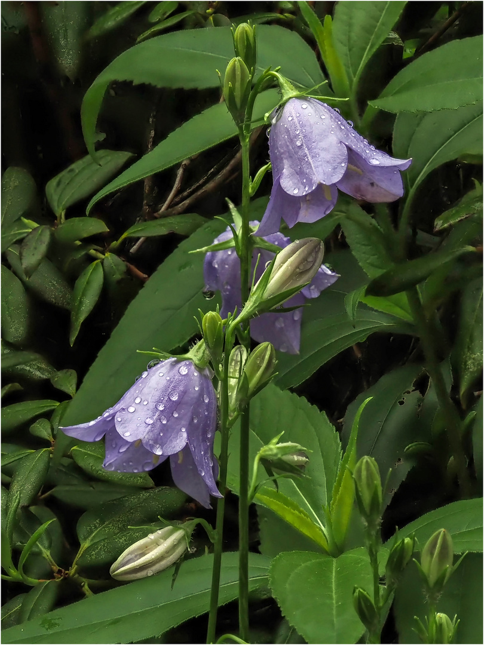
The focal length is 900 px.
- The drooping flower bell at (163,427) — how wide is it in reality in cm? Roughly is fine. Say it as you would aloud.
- four centimetres
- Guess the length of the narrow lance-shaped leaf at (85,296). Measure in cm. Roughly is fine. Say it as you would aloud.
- three centimetres
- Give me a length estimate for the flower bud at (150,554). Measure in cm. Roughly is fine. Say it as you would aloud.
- two centimetres
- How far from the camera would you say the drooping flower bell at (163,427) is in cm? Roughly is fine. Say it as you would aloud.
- twenty-two centimetres
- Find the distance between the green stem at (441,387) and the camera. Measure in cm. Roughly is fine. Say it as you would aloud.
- twenty-eight centimetres
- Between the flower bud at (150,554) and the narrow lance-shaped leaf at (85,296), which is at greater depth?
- the narrow lance-shaped leaf
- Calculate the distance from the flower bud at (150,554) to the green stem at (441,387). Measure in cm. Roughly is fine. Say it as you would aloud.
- eleven centimetres
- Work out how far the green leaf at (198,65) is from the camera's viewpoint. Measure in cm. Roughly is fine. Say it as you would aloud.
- twenty-nine centimetres
